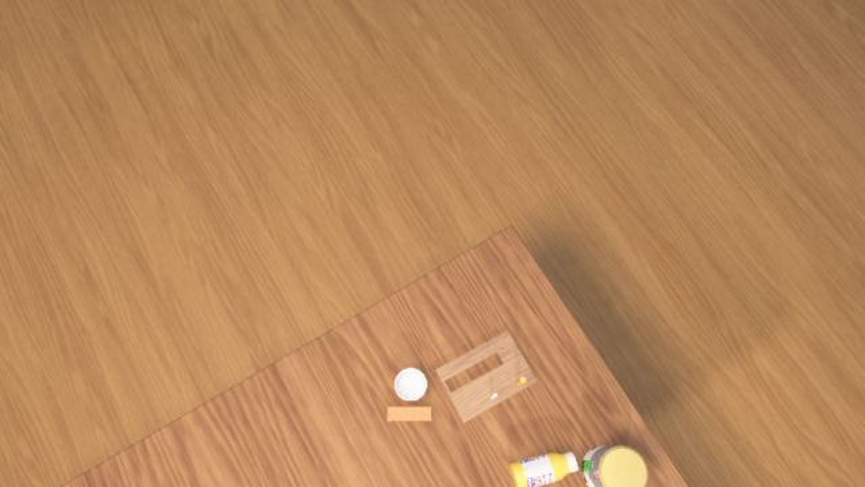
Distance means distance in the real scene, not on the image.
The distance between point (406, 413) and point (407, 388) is 43 mm.
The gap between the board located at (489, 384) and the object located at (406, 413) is 34 mm.
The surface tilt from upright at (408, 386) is 89°.
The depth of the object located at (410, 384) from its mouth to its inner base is 32 mm.
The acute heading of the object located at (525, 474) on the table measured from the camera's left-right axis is 14°.
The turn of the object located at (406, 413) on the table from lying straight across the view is 0°.
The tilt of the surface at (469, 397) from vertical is 90°.
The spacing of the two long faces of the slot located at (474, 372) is 22 mm.
